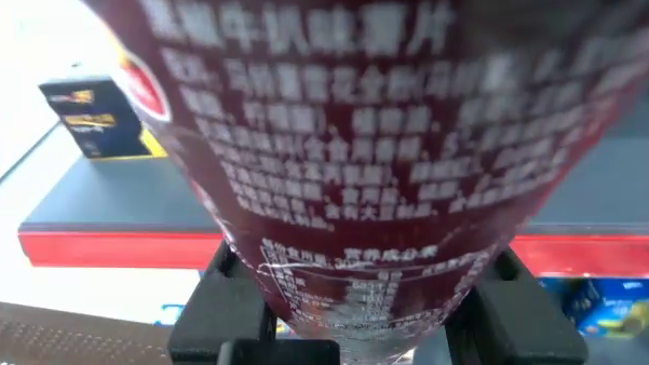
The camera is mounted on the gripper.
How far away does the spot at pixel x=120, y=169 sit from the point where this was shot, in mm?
415 mm.

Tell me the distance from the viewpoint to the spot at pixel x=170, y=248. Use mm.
345 mm.

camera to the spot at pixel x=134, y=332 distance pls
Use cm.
32 cm.

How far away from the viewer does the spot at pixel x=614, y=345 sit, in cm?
62 cm.

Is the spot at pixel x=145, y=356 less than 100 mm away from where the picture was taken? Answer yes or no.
No.

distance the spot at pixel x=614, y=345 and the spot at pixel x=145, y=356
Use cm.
75 cm.

